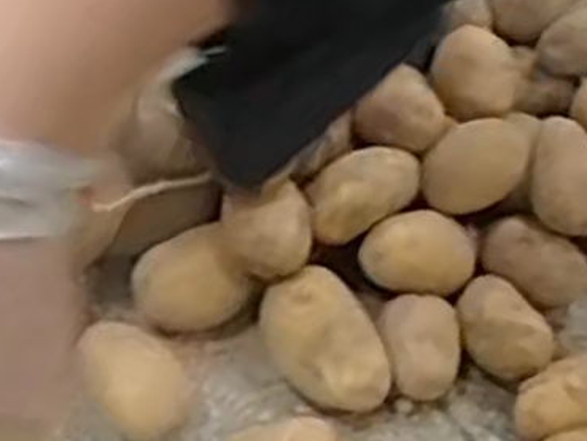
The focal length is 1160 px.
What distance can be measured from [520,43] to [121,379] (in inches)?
17.68

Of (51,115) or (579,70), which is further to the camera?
(579,70)

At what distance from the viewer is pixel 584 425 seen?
786 millimetres

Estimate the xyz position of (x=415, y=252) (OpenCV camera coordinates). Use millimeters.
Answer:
(88, 23, 837)

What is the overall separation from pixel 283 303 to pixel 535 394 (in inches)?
7.17

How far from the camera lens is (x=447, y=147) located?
2.836 ft

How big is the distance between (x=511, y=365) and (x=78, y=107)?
0.630 m

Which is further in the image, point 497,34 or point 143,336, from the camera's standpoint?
point 497,34

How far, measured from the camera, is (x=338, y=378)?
78.5cm

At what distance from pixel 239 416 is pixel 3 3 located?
2.012ft

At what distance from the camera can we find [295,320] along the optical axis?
31.51 inches

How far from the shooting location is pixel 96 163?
0.243 meters

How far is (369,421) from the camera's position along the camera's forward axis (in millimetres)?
821

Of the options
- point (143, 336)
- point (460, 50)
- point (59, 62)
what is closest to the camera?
point (59, 62)

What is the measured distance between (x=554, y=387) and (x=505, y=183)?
0.160 meters

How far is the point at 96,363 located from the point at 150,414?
50 mm

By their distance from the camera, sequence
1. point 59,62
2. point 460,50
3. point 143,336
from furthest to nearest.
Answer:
1. point 460,50
2. point 143,336
3. point 59,62

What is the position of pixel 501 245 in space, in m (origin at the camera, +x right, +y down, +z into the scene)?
(0.154, 0.019, 0.864)

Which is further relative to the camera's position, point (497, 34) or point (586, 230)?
point (497, 34)

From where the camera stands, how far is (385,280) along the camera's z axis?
2.755 feet

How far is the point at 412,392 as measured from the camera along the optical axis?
2.690 feet

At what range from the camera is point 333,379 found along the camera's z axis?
785mm

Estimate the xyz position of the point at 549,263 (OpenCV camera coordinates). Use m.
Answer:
(0.184, 0.031, 0.839)
